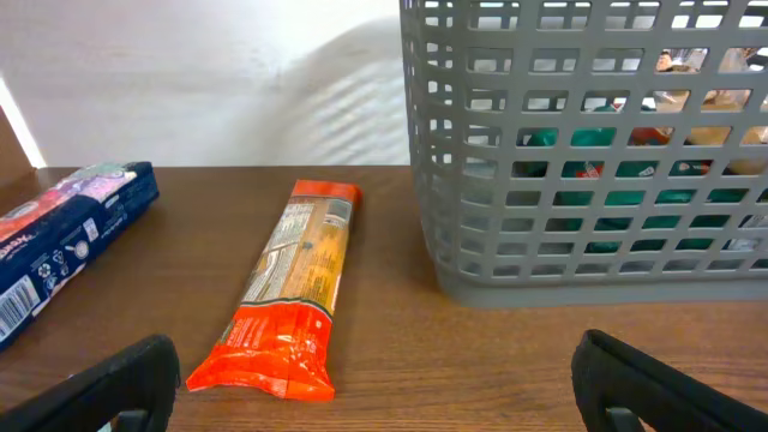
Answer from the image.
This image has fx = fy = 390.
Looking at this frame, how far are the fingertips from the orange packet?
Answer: 7.7 inches
